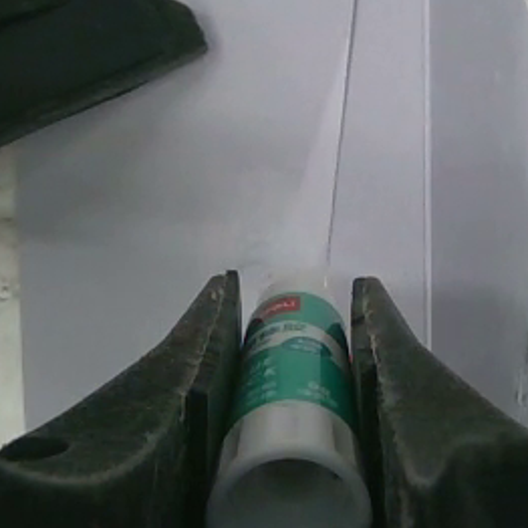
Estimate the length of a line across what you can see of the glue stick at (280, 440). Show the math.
Real size ≈ 1.8 cm
Opposite edges: (228, 429), (360, 458)
Size in the image = √((360 − 228)² + (458 − 429)²) = 135 px
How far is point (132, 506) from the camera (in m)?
0.07
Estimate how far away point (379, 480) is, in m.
0.10
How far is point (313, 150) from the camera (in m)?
0.20
